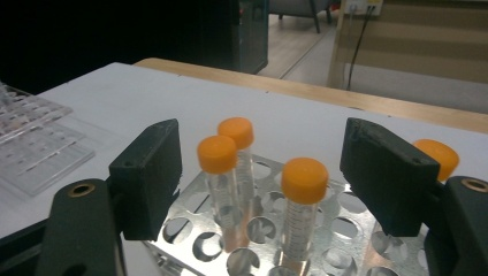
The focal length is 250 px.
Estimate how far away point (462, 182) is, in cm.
6.6
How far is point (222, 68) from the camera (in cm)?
163.1
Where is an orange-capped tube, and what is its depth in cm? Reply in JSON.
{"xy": [304, 174], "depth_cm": 11.0}
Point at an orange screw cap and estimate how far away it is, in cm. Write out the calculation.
Pixel: (218, 150)
Edge pixels: (198, 154), (236, 154)
Apparent size = 236 − 198 = 38 px
Physical size ≈ 1.9 cm
Distance from the camera = focal length × physical size / apparent size = 250 × 1.9 / 38 = 12.5 cm
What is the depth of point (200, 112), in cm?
40.9
